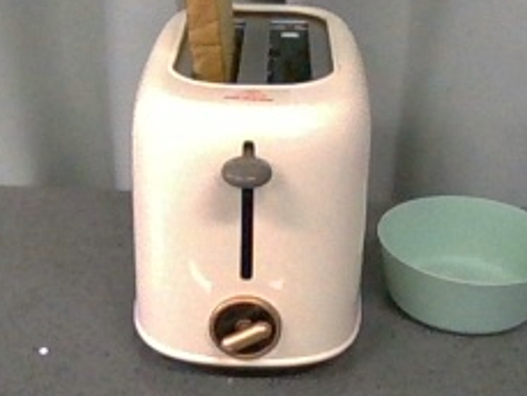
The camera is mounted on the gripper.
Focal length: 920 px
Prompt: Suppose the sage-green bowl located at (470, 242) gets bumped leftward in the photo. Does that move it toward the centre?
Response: yes

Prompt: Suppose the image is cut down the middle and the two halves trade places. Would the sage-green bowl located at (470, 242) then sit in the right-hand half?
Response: no

